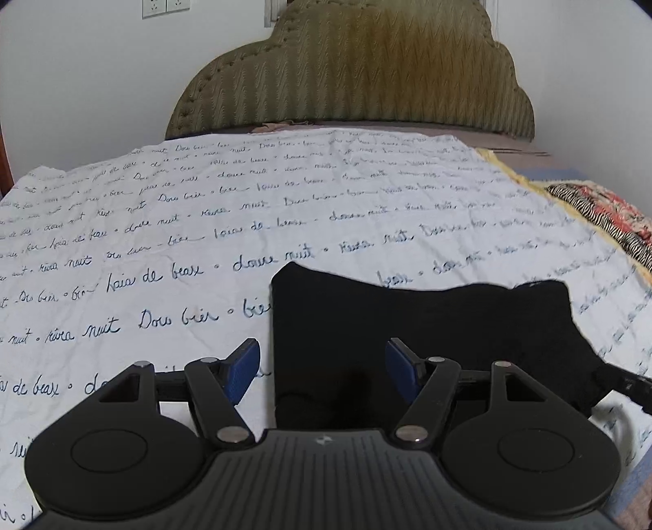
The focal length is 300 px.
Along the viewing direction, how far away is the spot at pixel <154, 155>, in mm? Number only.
569
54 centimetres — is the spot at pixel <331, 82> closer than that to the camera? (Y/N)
N
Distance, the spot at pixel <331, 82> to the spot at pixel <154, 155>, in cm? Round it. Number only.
75
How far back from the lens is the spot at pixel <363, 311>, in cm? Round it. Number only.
25
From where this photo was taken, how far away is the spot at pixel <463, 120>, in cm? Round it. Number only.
133
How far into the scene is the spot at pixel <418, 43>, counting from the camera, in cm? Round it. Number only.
98
